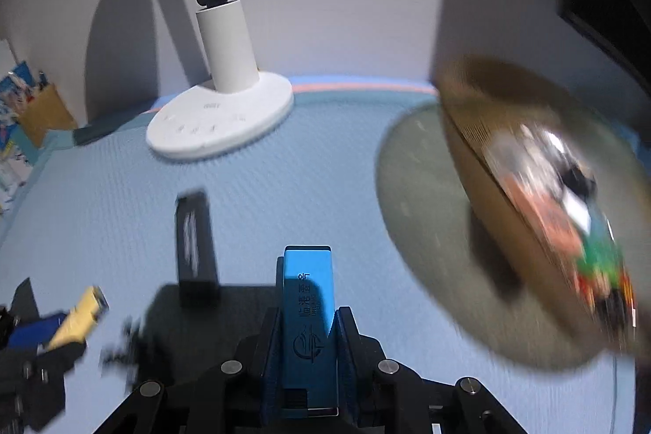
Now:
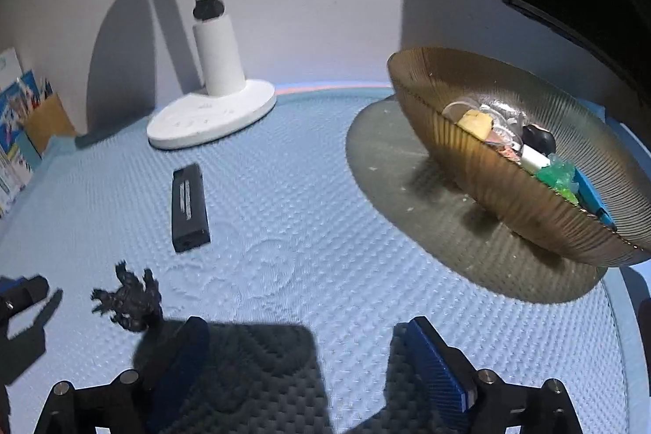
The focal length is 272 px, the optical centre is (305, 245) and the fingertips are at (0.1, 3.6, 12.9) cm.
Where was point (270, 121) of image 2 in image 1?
[287, 131]
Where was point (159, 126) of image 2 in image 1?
[160, 128]
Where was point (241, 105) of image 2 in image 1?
[253, 111]
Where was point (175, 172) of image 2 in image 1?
[179, 200]
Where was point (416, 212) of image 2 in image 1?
[446, 272]
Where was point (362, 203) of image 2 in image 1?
[389, 251]
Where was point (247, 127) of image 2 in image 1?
[260, 138]
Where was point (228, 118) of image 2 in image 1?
[238, 127]
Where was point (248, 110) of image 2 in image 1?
[261, 118]
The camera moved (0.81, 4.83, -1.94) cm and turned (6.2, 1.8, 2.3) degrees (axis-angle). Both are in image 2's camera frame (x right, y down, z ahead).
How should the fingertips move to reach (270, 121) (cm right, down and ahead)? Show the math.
In image 1: (287, 131)
Lens distortion: too large to triangulate
Depth by eye: about 24.7 cm
Right of the camera: about -3.4 cm
Down from the camera: about -12.2 cm
Offset = (right, down, depth) - fingertips = (-3.4, -12.2, 24.7) - (0.1, 3.6, 12.9) = (-3.5, -15.8, 11.8) cm
Between the fingers? no
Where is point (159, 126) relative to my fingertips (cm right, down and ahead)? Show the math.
In image 1: (160, 128)
Lens distortion: too large to triangulate
Depth by eye: about 25.2 cm
Right of the camera: about -16.4 cm
Down from the camera: about -13.4 cm
Offset = (right, down, depth) - fingertips = (-16.4, -13.4, 25.2) - (0.1, 3.6, 12.9) = (-16.5, -17.0, 12.3) cm
Between the fingers? no
